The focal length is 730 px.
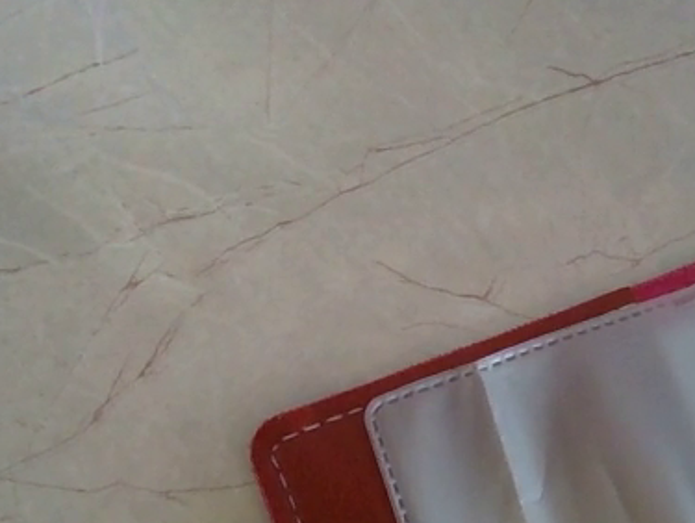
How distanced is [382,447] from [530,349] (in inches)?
1.00

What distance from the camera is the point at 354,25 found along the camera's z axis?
115mm

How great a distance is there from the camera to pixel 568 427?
99mm

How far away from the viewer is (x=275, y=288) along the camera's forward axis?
10.3cm

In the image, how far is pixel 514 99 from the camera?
4.51 inches

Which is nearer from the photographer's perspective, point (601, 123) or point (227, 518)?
point (227, 518)

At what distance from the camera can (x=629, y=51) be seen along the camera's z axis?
11.9 cm

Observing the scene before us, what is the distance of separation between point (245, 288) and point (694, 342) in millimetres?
65

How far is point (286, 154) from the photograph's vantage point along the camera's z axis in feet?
0.36

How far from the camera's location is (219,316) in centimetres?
10.1

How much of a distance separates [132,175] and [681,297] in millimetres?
82

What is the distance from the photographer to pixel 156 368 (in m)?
0.10

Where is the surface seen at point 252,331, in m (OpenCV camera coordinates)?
(-0.013, 0.010, 0.101)

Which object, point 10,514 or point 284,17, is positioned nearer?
point 10,514

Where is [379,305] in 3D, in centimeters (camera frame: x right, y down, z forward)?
(0.5, 0.6, 10.4)

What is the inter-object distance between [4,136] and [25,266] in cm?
1.9

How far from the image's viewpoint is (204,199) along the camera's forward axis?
0.346 ft

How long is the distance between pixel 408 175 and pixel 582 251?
0.03 m

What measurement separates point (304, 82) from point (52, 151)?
0.04m

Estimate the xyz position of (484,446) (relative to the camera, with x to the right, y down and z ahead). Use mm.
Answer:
(19, 25, 98)
